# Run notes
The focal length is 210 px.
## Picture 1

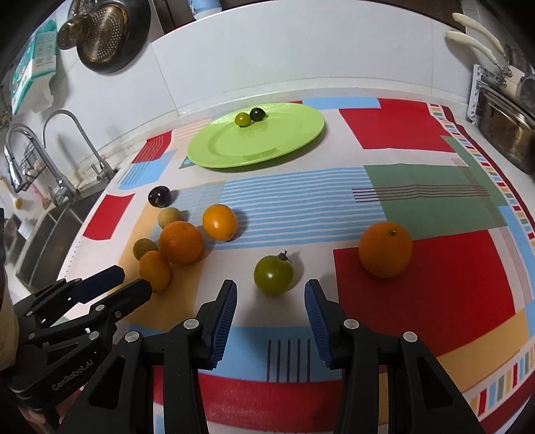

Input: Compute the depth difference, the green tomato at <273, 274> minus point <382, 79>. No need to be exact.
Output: -6 inches
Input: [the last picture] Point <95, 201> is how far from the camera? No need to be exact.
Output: 15 inches
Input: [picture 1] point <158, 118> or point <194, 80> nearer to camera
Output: Point <194, 80>
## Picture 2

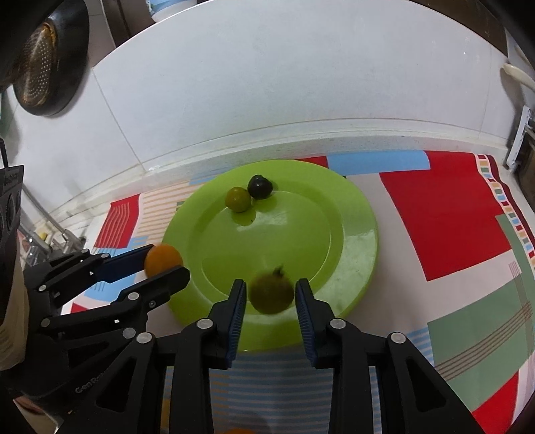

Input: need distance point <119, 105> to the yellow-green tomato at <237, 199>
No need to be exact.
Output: 9 inches
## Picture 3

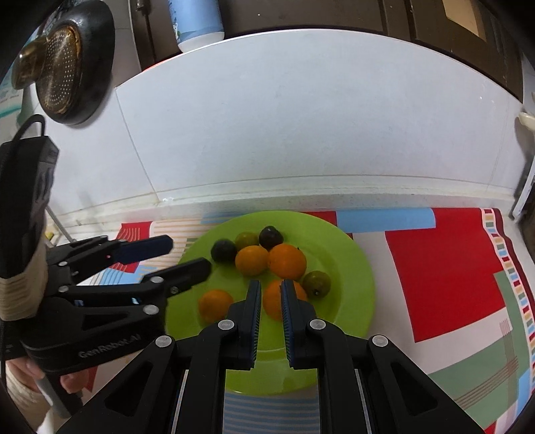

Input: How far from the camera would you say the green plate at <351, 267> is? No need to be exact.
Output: 8 inches
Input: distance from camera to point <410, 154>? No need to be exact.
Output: 8 inches
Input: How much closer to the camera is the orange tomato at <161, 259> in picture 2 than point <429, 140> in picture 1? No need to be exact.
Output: 4 inches
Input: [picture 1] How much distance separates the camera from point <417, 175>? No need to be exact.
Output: 8 inches
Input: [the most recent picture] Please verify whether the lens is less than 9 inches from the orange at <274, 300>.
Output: Yes
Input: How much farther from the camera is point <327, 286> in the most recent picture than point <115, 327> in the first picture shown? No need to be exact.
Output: 4 inches
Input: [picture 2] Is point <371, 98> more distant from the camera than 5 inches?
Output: Yes
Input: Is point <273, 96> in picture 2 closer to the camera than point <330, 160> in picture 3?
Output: Yes
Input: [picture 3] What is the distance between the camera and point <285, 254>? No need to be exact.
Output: 8 inches
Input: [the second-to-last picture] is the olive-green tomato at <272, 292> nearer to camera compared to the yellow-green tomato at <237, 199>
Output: Yes
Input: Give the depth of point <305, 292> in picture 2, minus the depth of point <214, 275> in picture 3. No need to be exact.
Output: -5 inches
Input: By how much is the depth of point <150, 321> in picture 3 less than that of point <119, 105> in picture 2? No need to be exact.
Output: 4 inches
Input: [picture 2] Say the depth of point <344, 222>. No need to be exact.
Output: 7 inches
